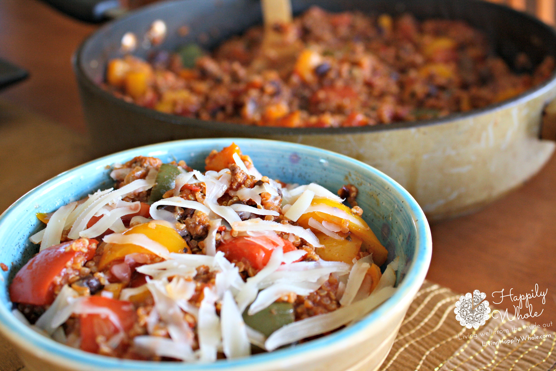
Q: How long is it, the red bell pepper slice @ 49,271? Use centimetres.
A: 3.2 cm.
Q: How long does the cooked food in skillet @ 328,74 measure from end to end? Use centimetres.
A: 29.2 cm.
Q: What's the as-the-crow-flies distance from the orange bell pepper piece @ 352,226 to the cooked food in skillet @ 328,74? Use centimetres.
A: 21.6 cm.
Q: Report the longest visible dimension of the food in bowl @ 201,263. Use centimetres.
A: 11.9 cm.
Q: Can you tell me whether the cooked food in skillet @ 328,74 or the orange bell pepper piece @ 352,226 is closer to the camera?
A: The orange bell pepper piece.
